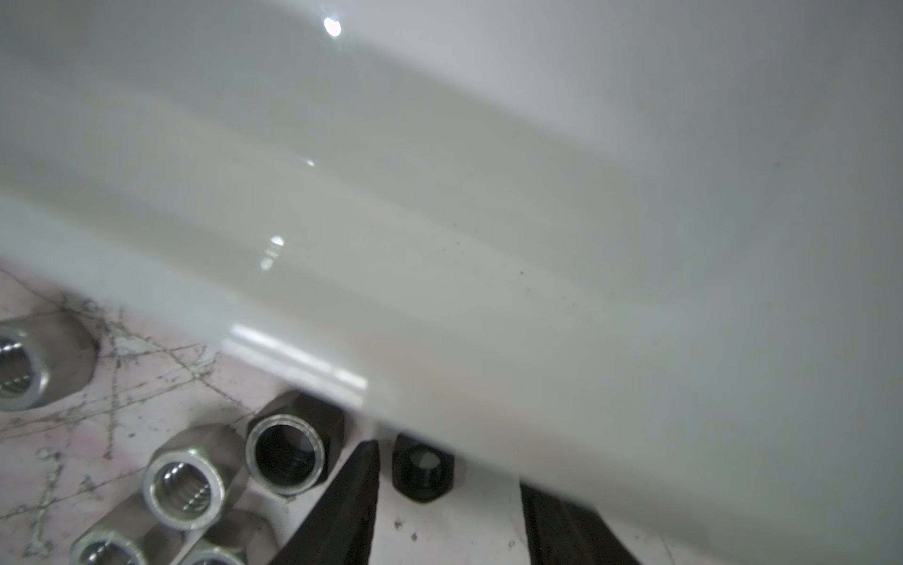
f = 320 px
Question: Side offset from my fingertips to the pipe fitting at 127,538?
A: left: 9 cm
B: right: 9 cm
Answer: A

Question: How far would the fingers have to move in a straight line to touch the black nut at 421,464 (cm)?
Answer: 1 cm

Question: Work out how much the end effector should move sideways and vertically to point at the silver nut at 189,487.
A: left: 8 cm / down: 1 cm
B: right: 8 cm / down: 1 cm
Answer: A

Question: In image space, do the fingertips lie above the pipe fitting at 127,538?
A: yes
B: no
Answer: A

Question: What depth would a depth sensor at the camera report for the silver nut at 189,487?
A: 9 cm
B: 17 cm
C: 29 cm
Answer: A

